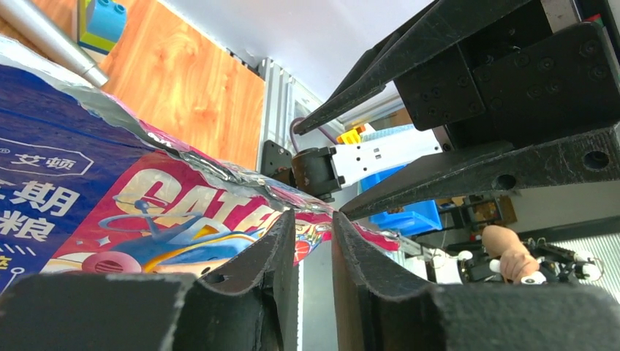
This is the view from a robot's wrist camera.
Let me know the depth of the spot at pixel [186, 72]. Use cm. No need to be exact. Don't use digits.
Fifty-one centimetres.
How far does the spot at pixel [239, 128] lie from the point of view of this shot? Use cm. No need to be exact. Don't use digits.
Fifty-six centimetres.
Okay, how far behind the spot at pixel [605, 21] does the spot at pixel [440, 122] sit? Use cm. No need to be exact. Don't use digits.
Six centimetres.
